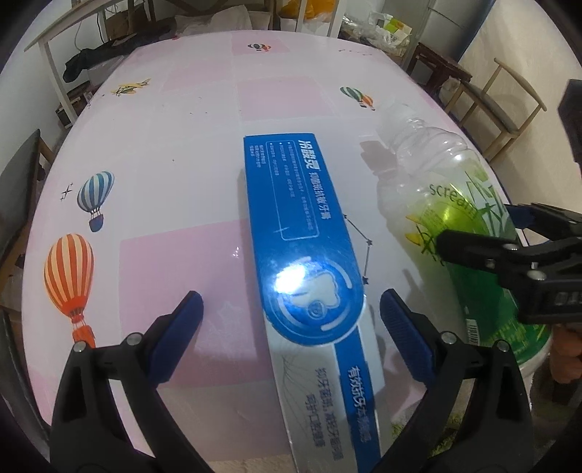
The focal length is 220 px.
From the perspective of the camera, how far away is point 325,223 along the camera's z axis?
4.10 inches

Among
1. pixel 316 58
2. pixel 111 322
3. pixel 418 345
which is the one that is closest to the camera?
pixel 418 345

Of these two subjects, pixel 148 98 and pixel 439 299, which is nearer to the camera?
pixel 439 299

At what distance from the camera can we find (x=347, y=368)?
7.7 centimetres

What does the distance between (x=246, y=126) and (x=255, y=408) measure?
0.679 ft

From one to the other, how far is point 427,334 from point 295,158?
0.357 ft

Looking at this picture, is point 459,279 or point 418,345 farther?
point 459,279

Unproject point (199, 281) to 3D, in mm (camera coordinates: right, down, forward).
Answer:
(-52, 28, 117)

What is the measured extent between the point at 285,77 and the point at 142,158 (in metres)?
0.194

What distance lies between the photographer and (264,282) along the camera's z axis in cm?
8.9

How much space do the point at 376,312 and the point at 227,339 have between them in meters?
0.087

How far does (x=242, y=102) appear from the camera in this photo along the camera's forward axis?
0.640ft

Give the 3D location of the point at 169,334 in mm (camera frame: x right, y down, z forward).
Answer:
(-50, 41, 73)

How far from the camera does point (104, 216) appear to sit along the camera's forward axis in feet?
0.402

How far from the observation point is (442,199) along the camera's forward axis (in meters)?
0.118

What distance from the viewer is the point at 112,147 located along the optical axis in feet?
0.498

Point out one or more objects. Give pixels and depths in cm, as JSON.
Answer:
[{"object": "long blue toothpaste box", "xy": [301, 233], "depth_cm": 10.0}, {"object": "pink balloon-print counter", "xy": [182, 146], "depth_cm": 16.0}]

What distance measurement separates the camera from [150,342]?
2.48 inches
